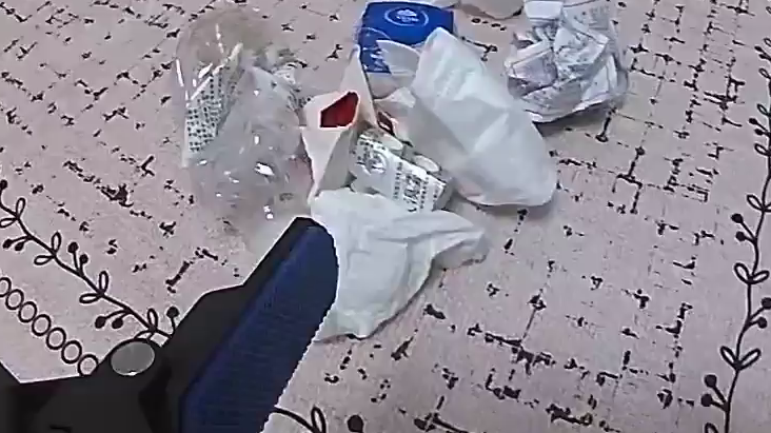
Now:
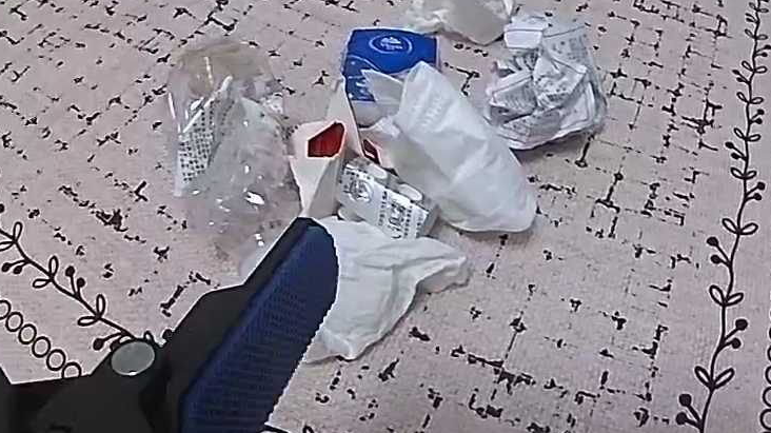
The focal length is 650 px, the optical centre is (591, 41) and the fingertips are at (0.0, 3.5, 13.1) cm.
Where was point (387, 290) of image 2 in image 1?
[401, 264]
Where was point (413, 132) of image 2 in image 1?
[430, 101]
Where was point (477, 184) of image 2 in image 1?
[496, 156]
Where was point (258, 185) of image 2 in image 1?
[268, 157]
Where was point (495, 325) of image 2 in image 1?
[513, 302]
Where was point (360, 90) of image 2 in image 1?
[375, 61]
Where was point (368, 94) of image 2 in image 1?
[383, 66]
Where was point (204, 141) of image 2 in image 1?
[213, 109]
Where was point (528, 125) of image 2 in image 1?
[548, 97]
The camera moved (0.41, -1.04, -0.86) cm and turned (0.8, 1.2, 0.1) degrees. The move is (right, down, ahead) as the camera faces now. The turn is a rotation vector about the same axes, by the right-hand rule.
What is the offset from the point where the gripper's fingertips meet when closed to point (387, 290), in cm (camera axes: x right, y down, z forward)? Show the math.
In image 1: (401, 264)
Lens distortion: too large to triangulate
Depth ≈ 23.3 cm
Right of the camera ≈ -8.1 cm
Down from the camera ≈ 9.8 cm
Offset = (right, down, depth) - fingertips = (-8.1, 9.8, 23.3) - (0.0, 3.5, 13.1) = (-8.1, 6.3, 10.2) cm
Is that point where the fingertips would close? no
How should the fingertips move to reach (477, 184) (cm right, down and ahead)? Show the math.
In image 1: (496, 156)
Lens distortion: too large to triangulate
Depth ≈ 27.0 cm
Right of the camera ≈ -4.9 cm
Down from the camera ≈ 6.2 cm
Offset = (right, down, depth) - fingertips = (-4.9, 6.2, 27.0) - (0.0, 3.5, 13.1) = (-4.9, 2.7, 13.9) cm
Is that point where the fingertips would close? no
